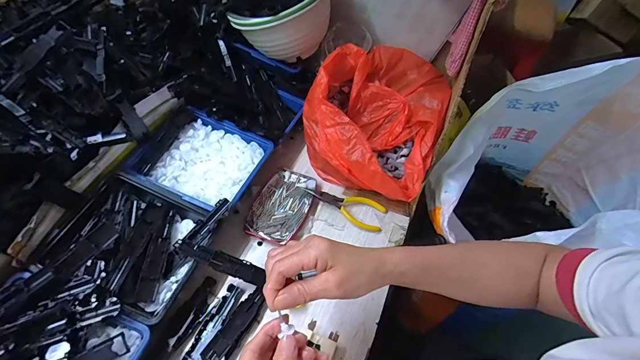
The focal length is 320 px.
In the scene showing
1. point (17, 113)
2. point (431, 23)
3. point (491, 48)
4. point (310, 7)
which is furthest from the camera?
point (491, 48)

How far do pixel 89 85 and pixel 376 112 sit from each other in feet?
1.304

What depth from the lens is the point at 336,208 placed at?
486 mm

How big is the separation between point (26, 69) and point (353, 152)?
419 millimetres

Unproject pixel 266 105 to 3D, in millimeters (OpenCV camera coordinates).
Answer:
(-92, -129, 553)

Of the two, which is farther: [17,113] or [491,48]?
[491,48]

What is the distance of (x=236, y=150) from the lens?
498mm

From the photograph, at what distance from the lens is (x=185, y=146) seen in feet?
1.605

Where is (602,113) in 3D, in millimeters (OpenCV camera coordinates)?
(490, -116, 557)

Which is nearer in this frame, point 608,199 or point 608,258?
point 608,258

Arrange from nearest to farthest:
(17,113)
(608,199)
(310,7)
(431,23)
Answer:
(17,113), (310,7), (431,23), (608,199)

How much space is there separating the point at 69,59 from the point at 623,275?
2.131ft

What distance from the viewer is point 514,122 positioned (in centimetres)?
69.1

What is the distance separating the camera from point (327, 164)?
1.619 feet

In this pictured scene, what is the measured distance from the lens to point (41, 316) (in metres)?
0.319

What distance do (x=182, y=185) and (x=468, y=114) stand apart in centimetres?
86.2

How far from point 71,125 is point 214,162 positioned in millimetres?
177

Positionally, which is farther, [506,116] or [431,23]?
[506,116]

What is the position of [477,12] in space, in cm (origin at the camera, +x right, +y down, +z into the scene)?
(21.8, -23.3, 44.6)

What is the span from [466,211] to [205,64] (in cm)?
66.0

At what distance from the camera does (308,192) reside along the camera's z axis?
488 mm

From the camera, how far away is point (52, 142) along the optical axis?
0.368 metres

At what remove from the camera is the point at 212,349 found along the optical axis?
370 mm
